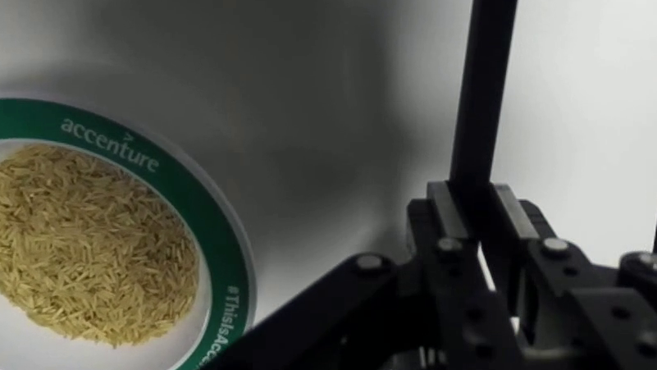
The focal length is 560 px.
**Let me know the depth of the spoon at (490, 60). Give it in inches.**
approx. 5.8 inches

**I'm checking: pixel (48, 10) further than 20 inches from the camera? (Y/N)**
N

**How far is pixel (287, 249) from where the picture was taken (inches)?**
approx. 11.6 inches

